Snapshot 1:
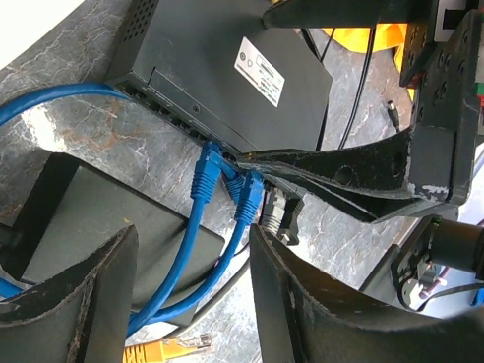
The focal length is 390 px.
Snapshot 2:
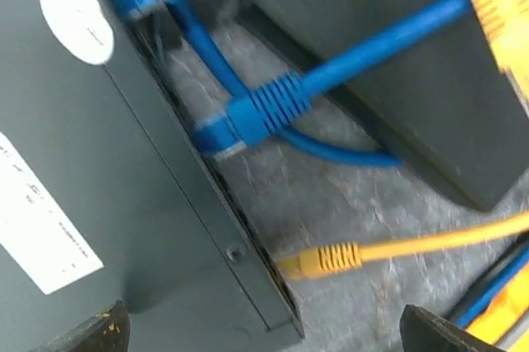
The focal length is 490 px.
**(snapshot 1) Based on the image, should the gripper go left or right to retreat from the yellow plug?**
right

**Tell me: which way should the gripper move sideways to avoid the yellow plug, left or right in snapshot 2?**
left

